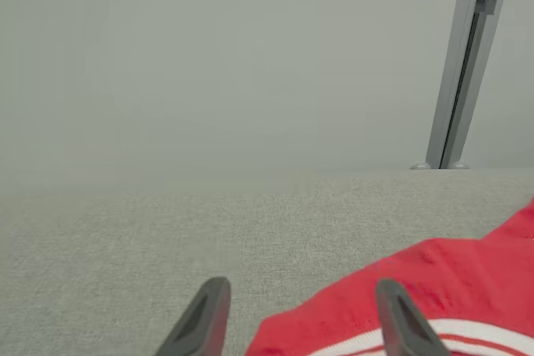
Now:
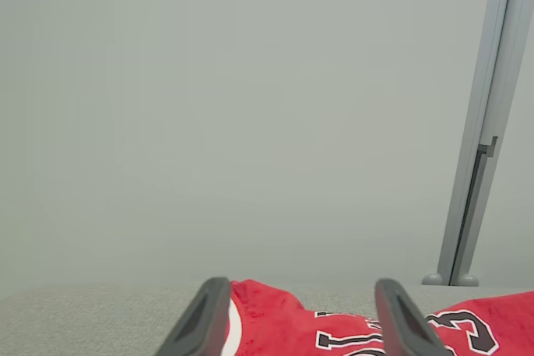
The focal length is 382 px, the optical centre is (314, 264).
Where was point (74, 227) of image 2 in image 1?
[0, 130]
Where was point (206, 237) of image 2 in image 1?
[159, 130]
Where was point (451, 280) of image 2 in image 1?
[442, 163]
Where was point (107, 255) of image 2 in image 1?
[46, 161]
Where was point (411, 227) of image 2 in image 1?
[397, 102]
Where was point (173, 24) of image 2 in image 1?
out of view
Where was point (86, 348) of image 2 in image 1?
[4, 263]
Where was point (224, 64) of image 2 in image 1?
out of view
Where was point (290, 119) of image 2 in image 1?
out of view
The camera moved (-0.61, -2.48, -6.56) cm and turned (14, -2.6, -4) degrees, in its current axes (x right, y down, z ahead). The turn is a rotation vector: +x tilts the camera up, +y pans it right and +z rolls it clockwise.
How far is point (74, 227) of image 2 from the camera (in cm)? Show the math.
Match in image 1: (0, 130)
Lens distortion: too large to triangulate
Estimated depth ≈ 70.5 cm
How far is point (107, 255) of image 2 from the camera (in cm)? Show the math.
Match in image 1: (46, 161)
Lens distortion: too large to triangulate
Estimated depth ≈ 73.0 cm
